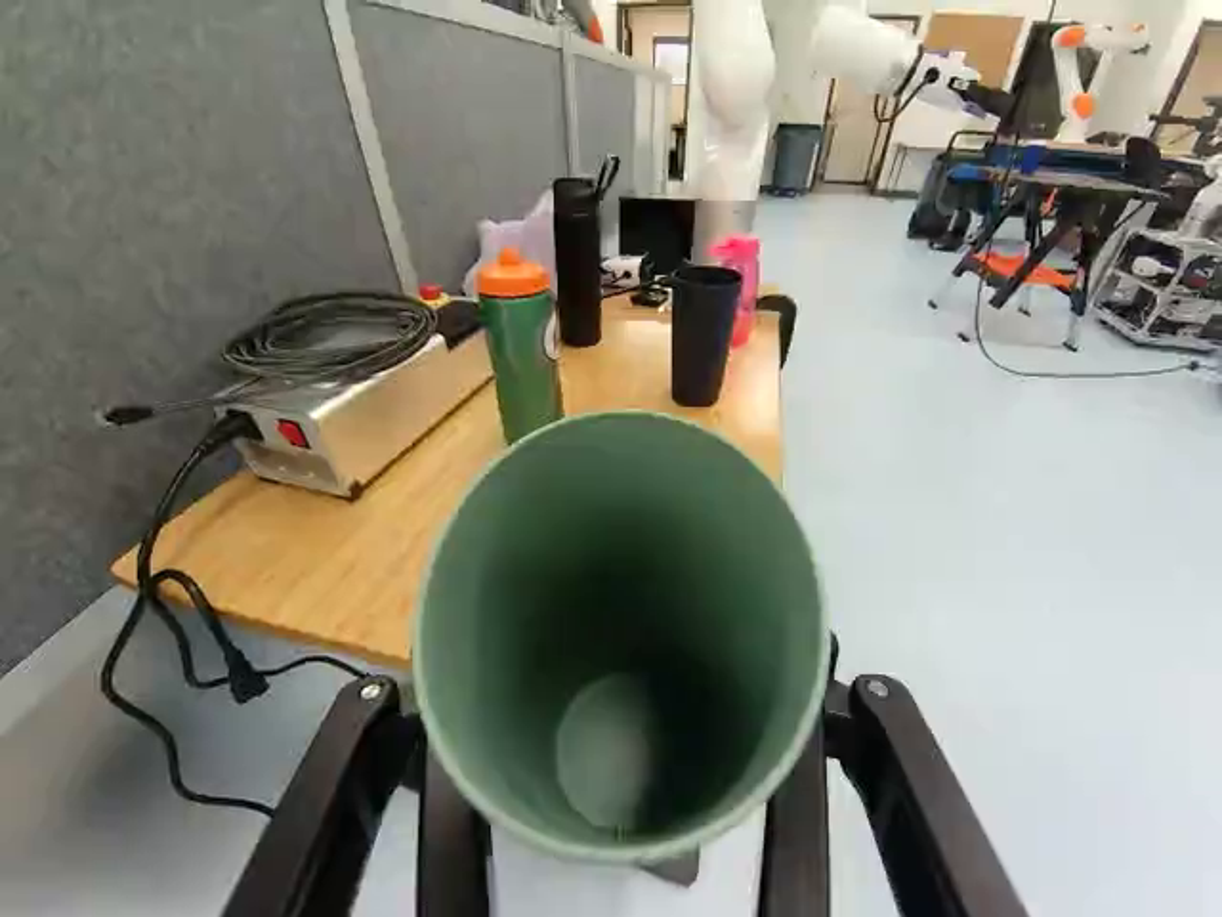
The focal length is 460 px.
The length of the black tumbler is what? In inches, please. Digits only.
7.0

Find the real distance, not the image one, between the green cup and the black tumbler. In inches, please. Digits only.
18.2

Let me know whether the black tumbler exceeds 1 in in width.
yes

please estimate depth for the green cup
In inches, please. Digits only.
7.1

